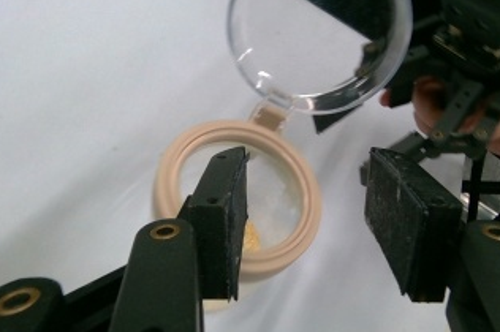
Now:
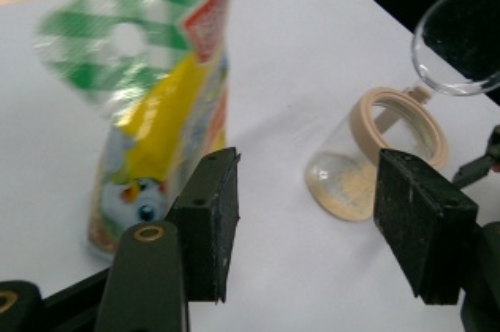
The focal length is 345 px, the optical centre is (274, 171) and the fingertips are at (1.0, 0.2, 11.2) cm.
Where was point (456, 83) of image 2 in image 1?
[314, 90]
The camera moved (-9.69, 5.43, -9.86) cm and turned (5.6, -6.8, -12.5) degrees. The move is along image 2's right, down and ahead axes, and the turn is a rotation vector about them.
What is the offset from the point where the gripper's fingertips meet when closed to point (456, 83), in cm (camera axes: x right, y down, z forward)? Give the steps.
Same point in image 1: (314, 90)
Lens distortion: small
With the camera's turn undone = (314, 90) rotated by (-5.6, 6.8, 12.5) degrees = (368, 138)
Shift in x = 368 - 456 = -88 px
Pixels from centre = 368 - 274 = 94 px
Depth = (focal length * move right - pixels from centre * move ahead) / shift = (345 * (-9.69) - 94 * (-9.86)) / (-88) = (-3343.05 - (-926.84)) / (-88) = -2416.21 / (-88) = 27.5 cm
Right of the camera ~ 14.7 cm
Down from the camera ~ -7.1 cm
From the fingertips = (right, down, depth) - fingertips = (14.7, -7.1, 27.5) - (1.0, 0.2, 11.2) = (13.7, -7.3, 16.3) cm
Between the fingers? no
